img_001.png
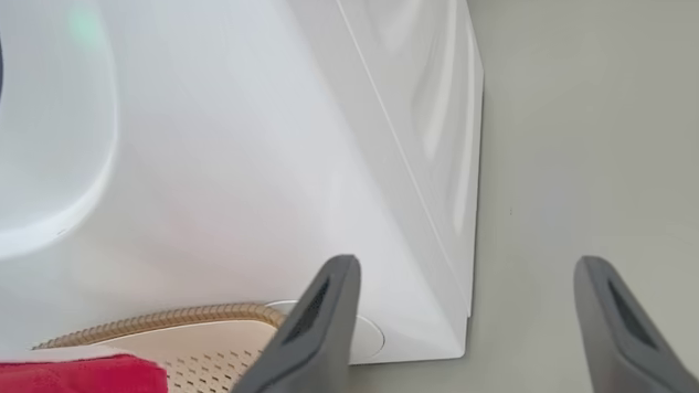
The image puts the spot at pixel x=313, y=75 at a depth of 247 mm.
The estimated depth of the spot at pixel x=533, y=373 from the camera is 418 mm.
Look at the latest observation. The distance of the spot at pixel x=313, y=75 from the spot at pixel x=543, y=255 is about 328 mm.
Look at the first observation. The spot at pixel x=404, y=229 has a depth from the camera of 328 mm.
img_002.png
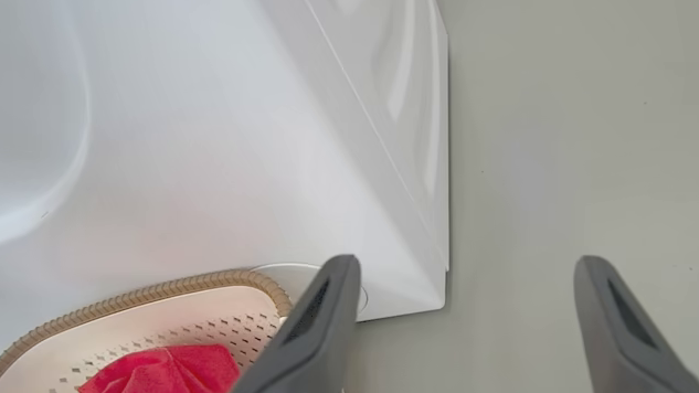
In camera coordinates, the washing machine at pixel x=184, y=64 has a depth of 281 mm.
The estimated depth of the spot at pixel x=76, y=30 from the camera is 273 mm.
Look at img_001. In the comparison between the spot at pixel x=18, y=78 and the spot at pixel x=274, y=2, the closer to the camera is the spot at pixel x=274, y=2.
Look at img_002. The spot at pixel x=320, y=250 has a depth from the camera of 401 mm.
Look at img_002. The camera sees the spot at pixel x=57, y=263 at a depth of 445 mm.
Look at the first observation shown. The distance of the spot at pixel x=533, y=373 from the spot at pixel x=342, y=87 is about 290 mm.
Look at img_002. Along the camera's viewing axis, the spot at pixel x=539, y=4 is 686 mm out.
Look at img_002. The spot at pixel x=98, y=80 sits 295 mm from the camera.
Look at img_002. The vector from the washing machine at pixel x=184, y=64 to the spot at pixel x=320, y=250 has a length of 169 mm.
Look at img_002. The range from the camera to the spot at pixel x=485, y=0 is 738 mm.
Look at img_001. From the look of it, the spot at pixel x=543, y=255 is 486 mm from the camera.
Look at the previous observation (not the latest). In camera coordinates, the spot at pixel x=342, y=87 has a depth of 264 mm.
